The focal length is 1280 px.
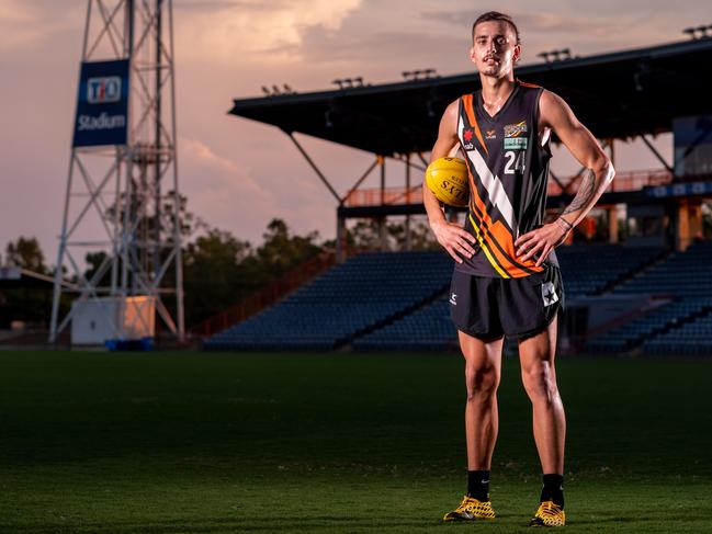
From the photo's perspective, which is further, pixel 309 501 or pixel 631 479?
pixel 631 479

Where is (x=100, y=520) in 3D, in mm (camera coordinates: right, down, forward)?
(-1375, 1363, 6895)

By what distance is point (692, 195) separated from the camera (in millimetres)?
47438

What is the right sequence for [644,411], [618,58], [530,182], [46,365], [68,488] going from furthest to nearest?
[618,58] → [46,365] → [644,411] → [68,488] → [530,182]

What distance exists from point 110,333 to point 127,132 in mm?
9024

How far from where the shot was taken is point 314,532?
20.9ft

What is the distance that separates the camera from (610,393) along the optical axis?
68.9ft

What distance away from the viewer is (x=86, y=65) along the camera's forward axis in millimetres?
57688

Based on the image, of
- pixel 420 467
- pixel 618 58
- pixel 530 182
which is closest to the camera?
pixel 530 182

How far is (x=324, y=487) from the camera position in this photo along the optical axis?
28.0 ft

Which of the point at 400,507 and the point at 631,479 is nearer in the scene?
the point at 400,507

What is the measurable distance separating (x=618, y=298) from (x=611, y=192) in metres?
7.81

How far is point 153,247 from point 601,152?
56.0 m

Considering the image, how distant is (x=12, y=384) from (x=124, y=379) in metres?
2.81

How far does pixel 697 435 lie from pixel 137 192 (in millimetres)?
46128

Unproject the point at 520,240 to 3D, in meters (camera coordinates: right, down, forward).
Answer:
(0.85, -0.14, 6.64)

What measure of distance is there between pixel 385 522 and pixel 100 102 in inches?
2069

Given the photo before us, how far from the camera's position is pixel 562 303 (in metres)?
6.80

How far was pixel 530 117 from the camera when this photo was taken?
22.0 ft

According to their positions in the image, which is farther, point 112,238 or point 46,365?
point 112,238

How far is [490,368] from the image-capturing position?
695cm

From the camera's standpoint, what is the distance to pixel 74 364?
34.2m

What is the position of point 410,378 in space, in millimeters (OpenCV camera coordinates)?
(1110, 2264, 25938)
